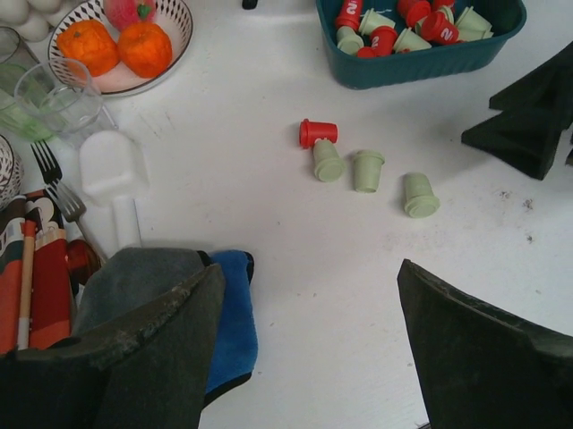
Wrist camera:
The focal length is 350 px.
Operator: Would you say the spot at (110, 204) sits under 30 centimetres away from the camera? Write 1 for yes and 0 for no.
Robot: 0
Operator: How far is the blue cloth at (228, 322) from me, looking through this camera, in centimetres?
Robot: About 34.4 centimetres.
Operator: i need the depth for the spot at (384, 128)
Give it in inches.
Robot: About 17.6 inches.
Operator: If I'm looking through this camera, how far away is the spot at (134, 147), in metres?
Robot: About 0.440 metres.
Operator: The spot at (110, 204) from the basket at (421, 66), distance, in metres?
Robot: About 0.419 metres.
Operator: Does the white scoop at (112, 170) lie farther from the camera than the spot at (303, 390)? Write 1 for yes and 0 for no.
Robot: 1
